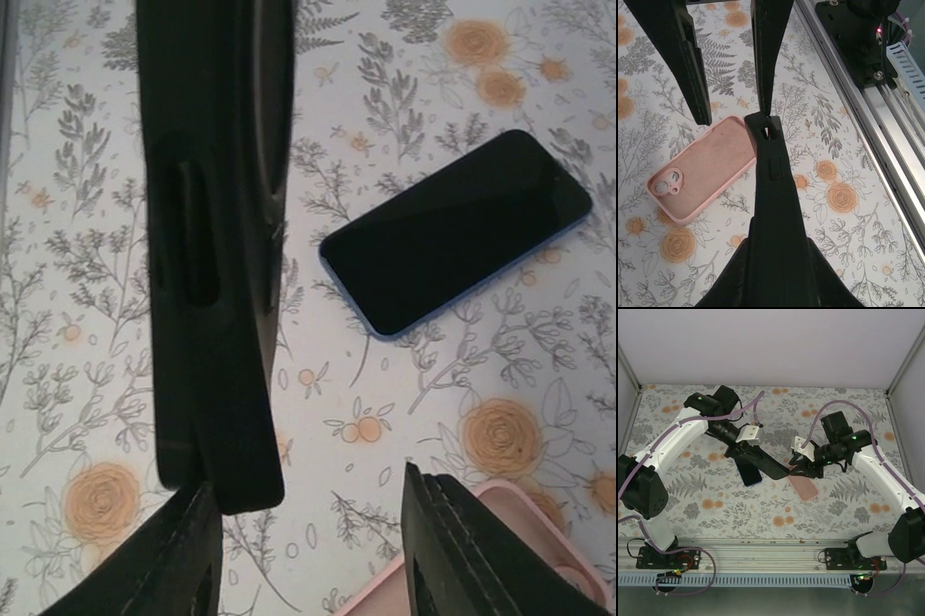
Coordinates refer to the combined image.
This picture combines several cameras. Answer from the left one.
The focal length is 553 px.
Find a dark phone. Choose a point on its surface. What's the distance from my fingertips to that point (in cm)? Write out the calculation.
Where the fingertips would meet: pixel (324, 509), depth ≈ 9.5 cm
Dark phone: pixel (460, 232), depth ≈ 30.9 cm
Ahead = object depth − fingertip depth = 30.9 − 9.5 = 21.4 cm
Right of the fingertips ≈ 8.0 cm
Down from the fingertips ≈ -8.0 cm
Distance = √(ahead² + right² + down²) = √(21.4² + 8.0² + (-8.0)²) = 24.2 cm
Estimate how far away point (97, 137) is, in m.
0.362
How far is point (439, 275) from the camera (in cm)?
30.1
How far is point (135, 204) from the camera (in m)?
0.340
